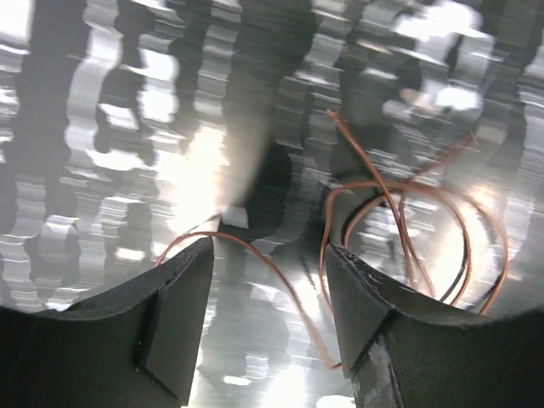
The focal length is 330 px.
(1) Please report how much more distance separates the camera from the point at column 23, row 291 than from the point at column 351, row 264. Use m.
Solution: 0.071 meters
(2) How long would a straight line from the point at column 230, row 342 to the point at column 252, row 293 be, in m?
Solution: 0.033 meters
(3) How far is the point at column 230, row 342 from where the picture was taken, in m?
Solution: 0.177 meters
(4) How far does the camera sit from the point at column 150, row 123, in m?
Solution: 0.151 meters
